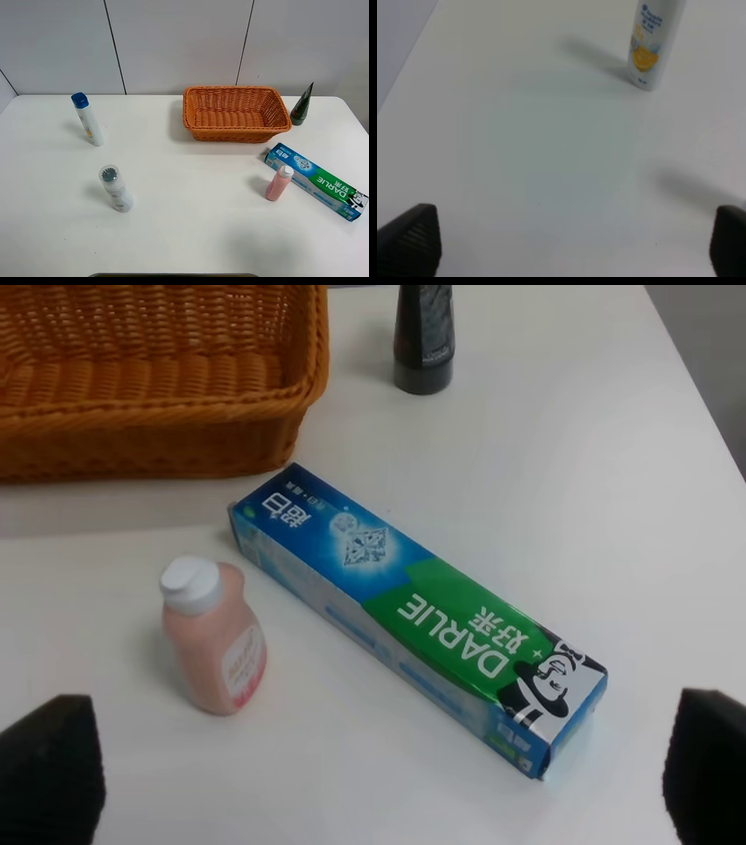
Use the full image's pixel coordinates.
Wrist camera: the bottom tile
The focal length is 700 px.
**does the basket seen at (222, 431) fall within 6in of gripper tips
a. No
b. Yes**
a

